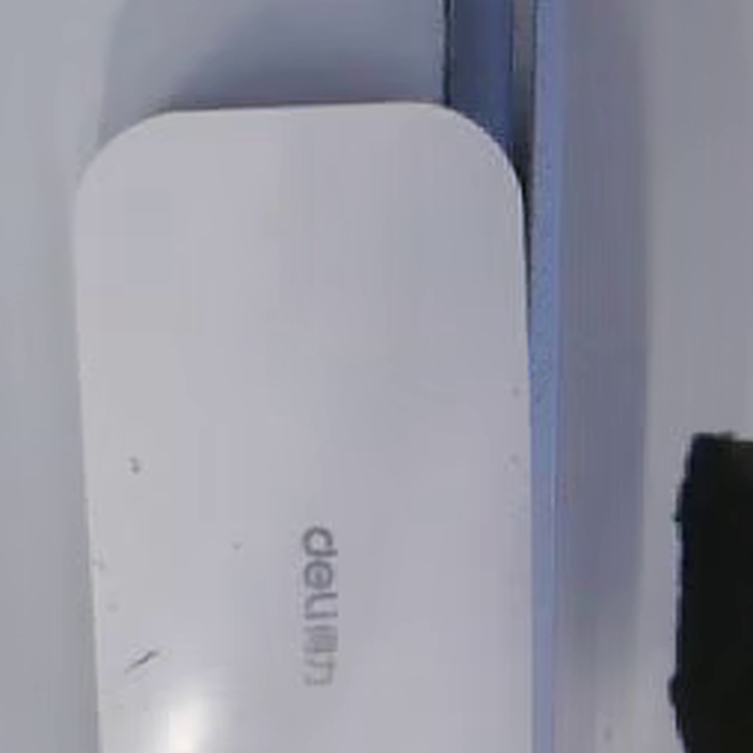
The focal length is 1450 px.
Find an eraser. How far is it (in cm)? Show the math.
Pixel: (300, 624)
Endpoints: (90, 556), (522, 543)
Size in the image = √((522 − 90)² + (556 − 543)²) = 432 px
Actual size ≈ 5.9 cm
Distance = focal length × actual size ÷ size in the image = 1450 × 5.9 ÷ 432 = 19.8 cm
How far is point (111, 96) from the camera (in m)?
0.212
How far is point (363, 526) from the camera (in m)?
0.196
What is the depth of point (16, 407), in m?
0.220
